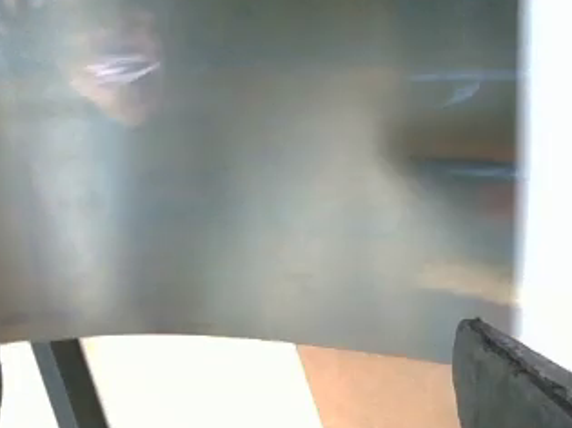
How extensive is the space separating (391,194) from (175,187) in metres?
0.064

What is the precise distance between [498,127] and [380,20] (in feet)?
0.135

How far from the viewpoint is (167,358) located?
305mm

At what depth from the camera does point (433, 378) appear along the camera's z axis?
0.771ft

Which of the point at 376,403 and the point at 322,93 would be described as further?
the point at 376,403

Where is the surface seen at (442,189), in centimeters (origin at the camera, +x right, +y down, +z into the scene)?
(4.2, -0.7, 21.4)

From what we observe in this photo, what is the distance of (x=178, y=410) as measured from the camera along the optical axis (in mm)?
308

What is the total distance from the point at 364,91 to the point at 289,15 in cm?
2.9

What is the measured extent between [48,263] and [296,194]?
0.266 feet

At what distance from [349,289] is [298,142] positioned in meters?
0.046

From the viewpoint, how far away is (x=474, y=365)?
137 millimetres

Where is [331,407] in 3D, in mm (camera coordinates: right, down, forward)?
(15, 64, 260)

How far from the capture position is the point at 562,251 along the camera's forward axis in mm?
202

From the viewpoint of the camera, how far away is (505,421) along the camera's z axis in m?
0.120

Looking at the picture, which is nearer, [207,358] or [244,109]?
[244,109]

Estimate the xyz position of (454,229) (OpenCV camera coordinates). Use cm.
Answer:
(4.6, 0.4, 21.5)

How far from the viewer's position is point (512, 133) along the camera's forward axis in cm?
20.2

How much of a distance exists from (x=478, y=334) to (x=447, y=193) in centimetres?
8.2

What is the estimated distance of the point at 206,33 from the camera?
0.716 ft

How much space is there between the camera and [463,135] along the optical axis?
8.18 inches

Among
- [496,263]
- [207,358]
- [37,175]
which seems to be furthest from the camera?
[207,358]

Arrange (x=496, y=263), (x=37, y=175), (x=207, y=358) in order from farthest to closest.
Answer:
(x=207, y=358) → (x=37, y=175) → (x=496, y=263)

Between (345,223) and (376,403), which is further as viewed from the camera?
(376,403)
